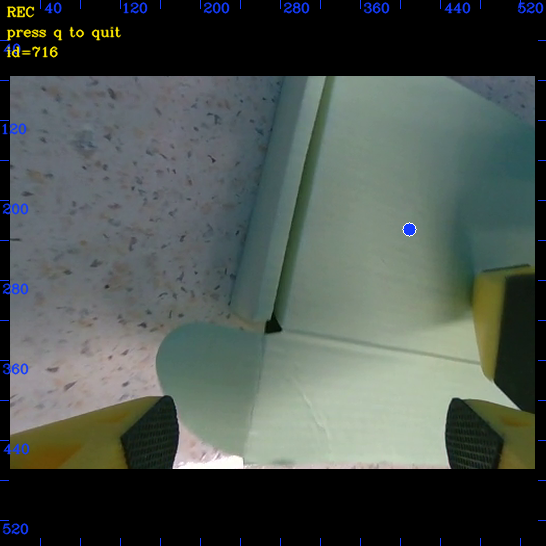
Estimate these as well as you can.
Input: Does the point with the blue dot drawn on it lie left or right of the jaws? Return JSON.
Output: {"answer": "right"}
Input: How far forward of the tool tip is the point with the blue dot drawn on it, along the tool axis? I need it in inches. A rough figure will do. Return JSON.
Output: {"answer_in": 3}
